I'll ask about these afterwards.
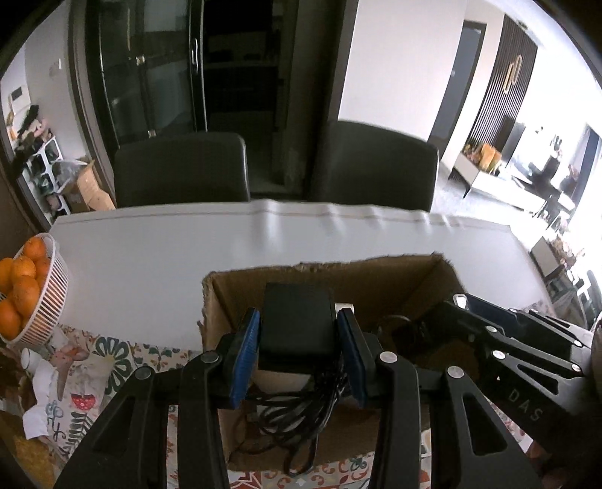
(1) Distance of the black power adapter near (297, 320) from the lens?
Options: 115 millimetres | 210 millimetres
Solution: 115 millimetres
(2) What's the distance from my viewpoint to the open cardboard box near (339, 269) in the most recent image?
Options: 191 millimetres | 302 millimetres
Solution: 191 millimetres
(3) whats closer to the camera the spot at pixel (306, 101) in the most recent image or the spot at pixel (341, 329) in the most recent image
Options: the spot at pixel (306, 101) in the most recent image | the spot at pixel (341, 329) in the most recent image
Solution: the spot at pixel (341, 329) in the most recent image
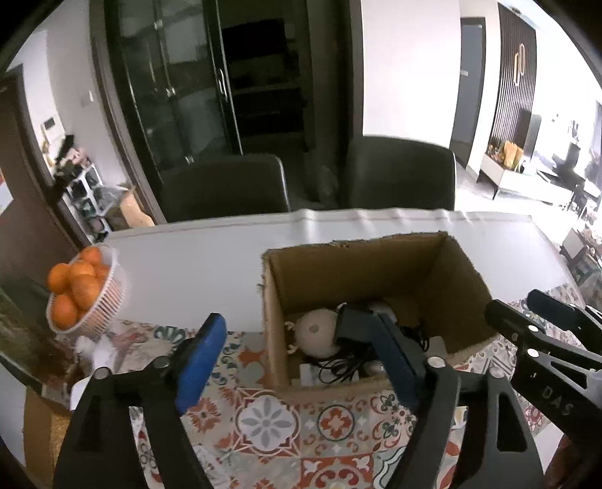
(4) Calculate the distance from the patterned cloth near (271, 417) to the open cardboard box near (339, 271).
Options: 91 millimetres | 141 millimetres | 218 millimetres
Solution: 218 millimetres
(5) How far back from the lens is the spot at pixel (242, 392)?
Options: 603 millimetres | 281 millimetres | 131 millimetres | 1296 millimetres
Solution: 281 millimetres
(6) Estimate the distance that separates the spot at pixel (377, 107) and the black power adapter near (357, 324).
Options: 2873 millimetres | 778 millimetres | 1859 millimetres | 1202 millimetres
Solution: 1202 millimetres
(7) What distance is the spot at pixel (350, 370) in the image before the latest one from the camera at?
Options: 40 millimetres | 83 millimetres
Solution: 83 millimetres
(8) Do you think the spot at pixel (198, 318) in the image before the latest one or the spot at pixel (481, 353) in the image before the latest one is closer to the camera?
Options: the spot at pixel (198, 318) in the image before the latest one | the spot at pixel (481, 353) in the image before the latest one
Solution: the spot at pixel (481, 353) in the image before the latest one
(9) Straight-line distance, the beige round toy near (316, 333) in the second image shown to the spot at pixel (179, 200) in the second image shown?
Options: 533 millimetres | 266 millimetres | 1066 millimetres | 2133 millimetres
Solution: 533 millimetres
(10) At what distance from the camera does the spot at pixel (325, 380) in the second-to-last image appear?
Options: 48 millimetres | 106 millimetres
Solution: 106 millimetres
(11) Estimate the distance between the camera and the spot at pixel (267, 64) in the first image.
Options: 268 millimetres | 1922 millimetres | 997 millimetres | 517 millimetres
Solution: 1922 millimetres
